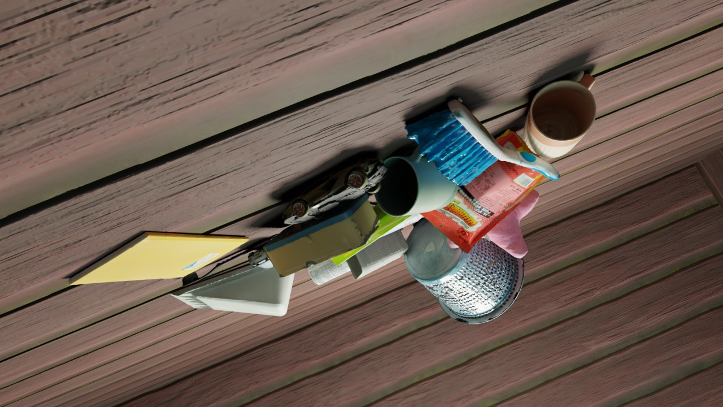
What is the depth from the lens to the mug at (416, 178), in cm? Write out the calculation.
Edges: (375, 194), (456, 193)
True size parallel to the image plane ≈ 11.4 cm
Apparent size = √((456 - 375)² + (194 - 193)²) = 81 px
Focal length ≈ 520 px
Depth = focal length × true size / apparent size = 520 × 11.4 / 81 = 73.2 cm
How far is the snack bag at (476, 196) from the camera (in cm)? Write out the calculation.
Edges: (530, 151), (446, 236)
True size parallel to the image plane ≈ 20.0 cm
Apparent size = √((530 - 446)² + (236 - 151)²) = 120 px
Depth = focal length × true size / apparent size = 520 × 20.0 / 120 = 86.7 cm
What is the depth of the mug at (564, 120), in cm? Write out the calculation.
Edges: (590, 75), (532, 151)
True size parallel to the image plane ≈ 13.5 cm
Apparent size = √((590 - 532)² + (151 - 75)²) = 96 px
Depth = focal length × true size / apparent size = 520 × 13.5 / 96 = 73.1 cm
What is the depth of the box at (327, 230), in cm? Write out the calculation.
Edges: (269, 260), (376, 213)
True size parallel to the image plane ≈ 17.3 cm
Apparent size = √((376 - 269)² + (260 - 213)²) = 117 px
Depth = focal length × true size / apparent size = 520 × 17.3 / 117 = 76.9 cm
